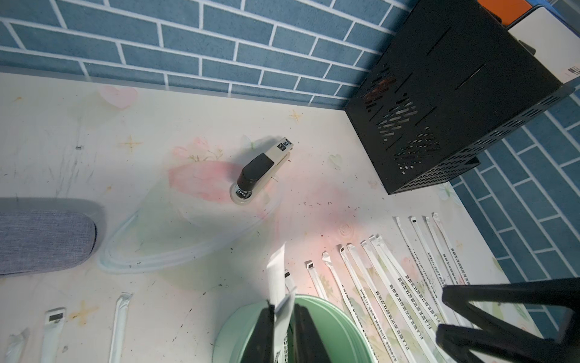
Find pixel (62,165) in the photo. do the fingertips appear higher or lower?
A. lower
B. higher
A. lower
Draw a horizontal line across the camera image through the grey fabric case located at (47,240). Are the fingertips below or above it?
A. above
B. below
B. below
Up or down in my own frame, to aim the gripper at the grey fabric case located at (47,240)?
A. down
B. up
A. down
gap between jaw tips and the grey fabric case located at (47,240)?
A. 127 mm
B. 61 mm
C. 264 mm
C. 264 mm
